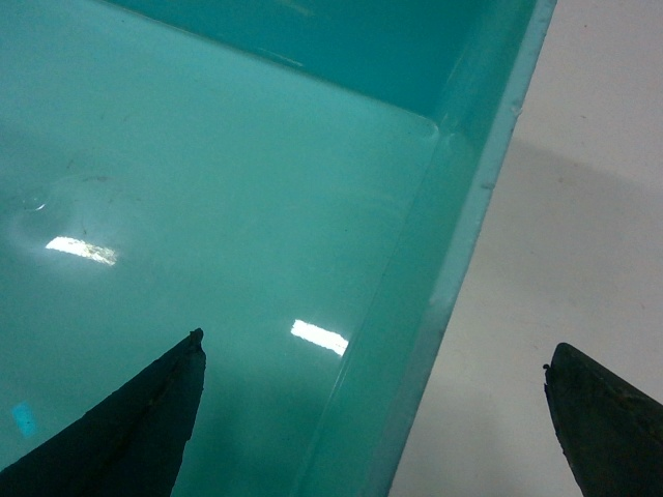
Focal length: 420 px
Distance of the spot at (353,179) from the lens?
17.8 centimetres, roughly.
Next, the distance between the spot at (643,481) and the spot at (86,235).
Roughly 18.8 centimetres in a straight line.
Using depth, how far is the spot at (403,214) from the spot at (592,130)?
Around 10.0 centimetres, point to point.
